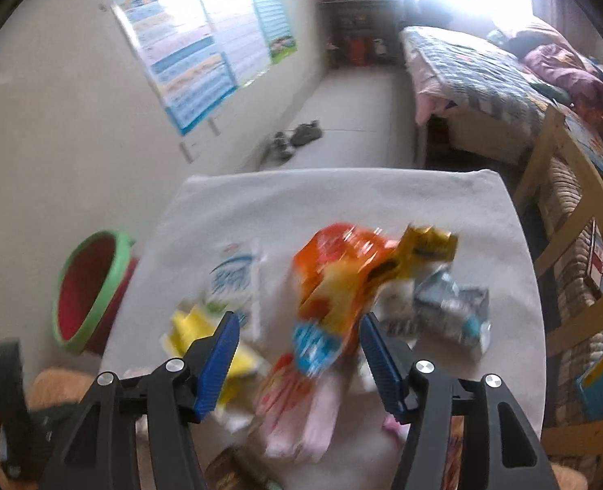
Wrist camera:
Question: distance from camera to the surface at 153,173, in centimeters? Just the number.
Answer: 63.9

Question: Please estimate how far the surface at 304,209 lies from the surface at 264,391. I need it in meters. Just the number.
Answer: 0.215

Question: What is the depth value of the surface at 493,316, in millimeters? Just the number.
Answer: 186

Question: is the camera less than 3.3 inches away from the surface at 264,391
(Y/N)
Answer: N.

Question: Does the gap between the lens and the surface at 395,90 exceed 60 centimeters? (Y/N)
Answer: Y.

